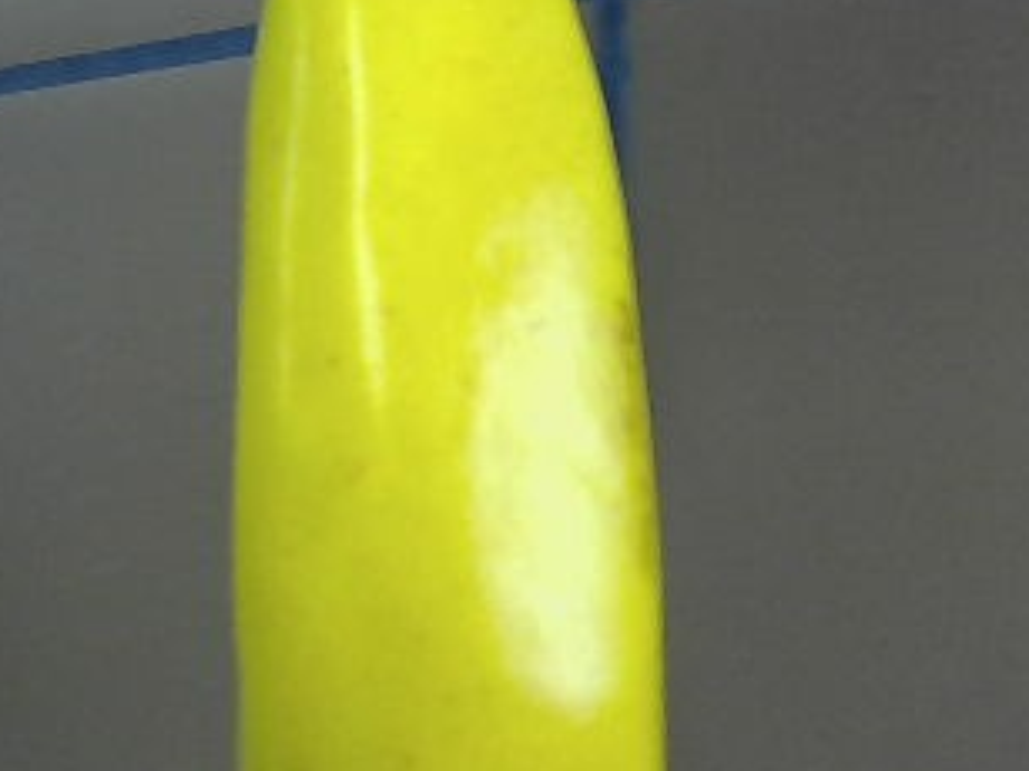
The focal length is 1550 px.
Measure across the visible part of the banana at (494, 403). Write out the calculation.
True size: about 3.5 cm
Endpoints: (240, 410), (645, 399)
Size in the image = sqrt((645 - 240)^2 + (410 - 399)^2) = 405 px
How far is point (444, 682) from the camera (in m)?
0.120
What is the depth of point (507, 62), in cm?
13.8
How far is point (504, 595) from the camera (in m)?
0.121
